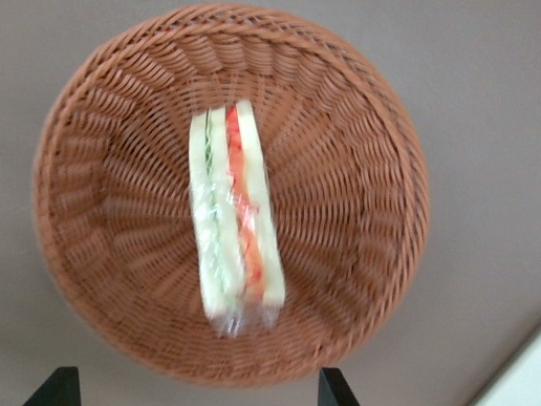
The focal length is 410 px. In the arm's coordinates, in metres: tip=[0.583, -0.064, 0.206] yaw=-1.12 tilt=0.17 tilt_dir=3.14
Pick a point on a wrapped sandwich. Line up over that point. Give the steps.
Wrapped sandwich: at (235, 222)
Going straight down, the gripper lands at: (221, 290)
Gap right in the image ≈ 0.007 m
Gap up in the image ≈ 0.035 m
Image right, in the arm's axes = (cos(yaw), sin(yaw)) = (cos(-1.12), sin(-1.12)) = (0.436, -0.900)
Image up, in the arm's axes = (-sin(yaw), cos(yaw)) = (0.900, 0.436)
Move = gap right × image right + gap up × image up = 0.007 × (0.436, -0.900) + 0.035 × (0.900, 0.436) = (0.035, 0.009) m
Target = tip + move = (0.583, -0.064) + (0.035, 0.009) = (0.618, -0.055) m
Distance to move = √(0.035² + 0.009²) = 0.036 m
Already lined up (within 0.02 m)? 0.036 ≥ 0.02, so no
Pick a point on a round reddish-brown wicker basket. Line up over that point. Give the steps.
Round reddish-brown wicker basket: at (105, 144)
Going straight down, the gripper lands at: (221, 290)
Gap right in the image ≈ -0.102 m
Gap up in the image ≈ 0.076 m
Image right, in the arm's axes = (cos(yaw), sin(yaw)) = (cos(-1.12), sin(-1.12)) = (0.436, -0.900)
Image up, in the arm's axes = (-sin(yaw), cos(yaw)) = (0.900, 0.436)
Move = gap right × image right + gap up × image up = -0.102 × (0.436, -0.900) + 0.076 × (0.900, 0.436) = (0.024, 0.125) m
Target = tip + move = (0.583, -0.064) + (0.024, 0.125) = (0.607, 0.061) m
Distance to move = √(0.024² + 0.125²) = 0.127 m
Already lined up (within 0.02 m)? 0.127 ≥ 0.02, so no
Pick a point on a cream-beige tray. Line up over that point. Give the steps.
Cream-beige tray: at (528, 397)
Going straight down, the gripper lands at: (221, 290)
Gap right in the image ≈ 0.288 m
Gap up in the image ≈ -0.167 m
Image right, in the arm's axes = (cos(yaw), sin(yaw)) = (cos(-1.12), sin(-1.12)) = (0.436, -0.900)
Image up, in the arm's axes = (-sin(yaw), cos(yaw)) = (0.900, 0.436)
Move = gap right × image right + gap up × image up = 0.288 × (0.436, -0.900) + (-0.167) × (0.900, 0.436) = (-0.025, -0.332) m
Target = tip + move = (0.583, -0.064) + (-0.025, -0.332) = (0.558, -0.396) m
Distance to move = √((-0.025)² + (-0.332)²) = 0.333 m
Already lined up (within 0.02 m)? 0.333 ≥ 0.02, so no
